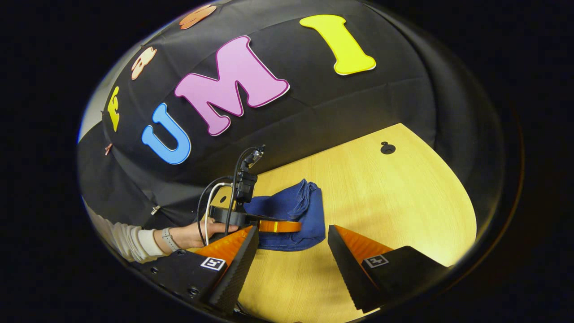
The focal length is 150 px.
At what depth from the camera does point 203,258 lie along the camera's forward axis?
0.213 ft

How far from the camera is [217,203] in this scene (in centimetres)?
77.7

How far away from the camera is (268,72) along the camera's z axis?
357 millimetres

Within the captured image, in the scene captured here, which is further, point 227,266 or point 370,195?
point 370,195

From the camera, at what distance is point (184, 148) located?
0.56 metres

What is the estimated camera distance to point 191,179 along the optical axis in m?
0.72

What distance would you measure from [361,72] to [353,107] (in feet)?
0.50

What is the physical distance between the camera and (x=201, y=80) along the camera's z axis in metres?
0.36

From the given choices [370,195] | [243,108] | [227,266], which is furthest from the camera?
[243,108]

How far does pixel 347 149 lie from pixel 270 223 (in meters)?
0.41

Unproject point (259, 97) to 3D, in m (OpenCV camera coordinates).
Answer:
(-0.091, -0.252, 0.416)

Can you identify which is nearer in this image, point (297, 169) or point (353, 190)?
point (353, 190)

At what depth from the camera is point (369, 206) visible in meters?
0.30

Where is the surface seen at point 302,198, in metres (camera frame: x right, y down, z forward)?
(0.039, 0.103, 0.385)

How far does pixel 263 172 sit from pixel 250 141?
0.22m

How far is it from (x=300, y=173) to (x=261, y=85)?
0.39m

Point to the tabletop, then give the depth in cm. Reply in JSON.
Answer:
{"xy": [394, 197], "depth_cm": 26.9}

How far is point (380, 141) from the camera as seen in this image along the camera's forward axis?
42.9cm
